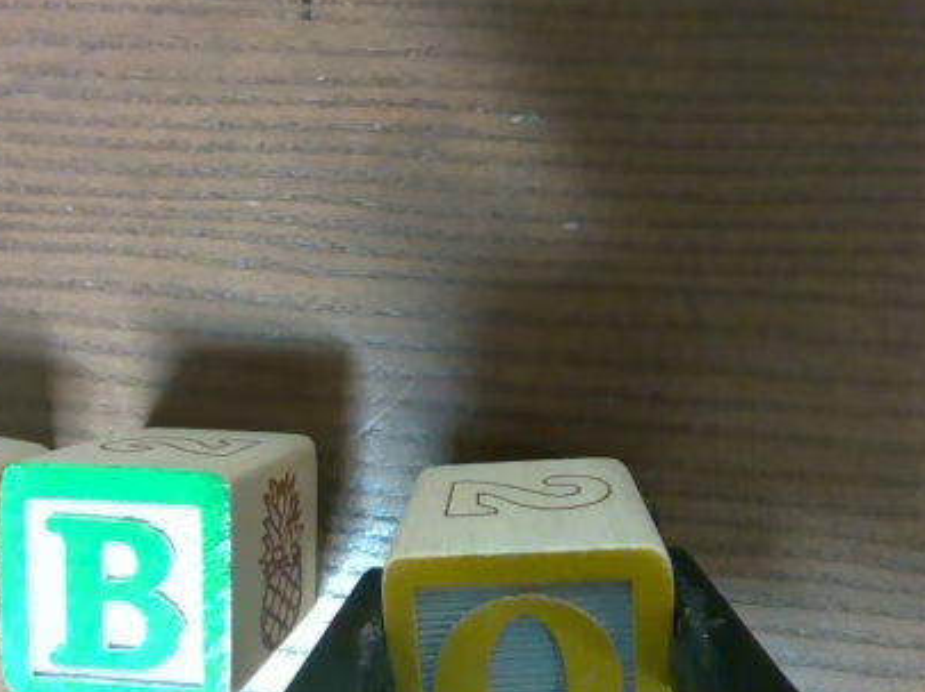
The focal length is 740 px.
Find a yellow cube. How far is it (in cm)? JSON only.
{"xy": [526, 581], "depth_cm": 7.4}
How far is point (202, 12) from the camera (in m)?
0.116
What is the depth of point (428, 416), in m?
0.115
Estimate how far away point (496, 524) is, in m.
0.082
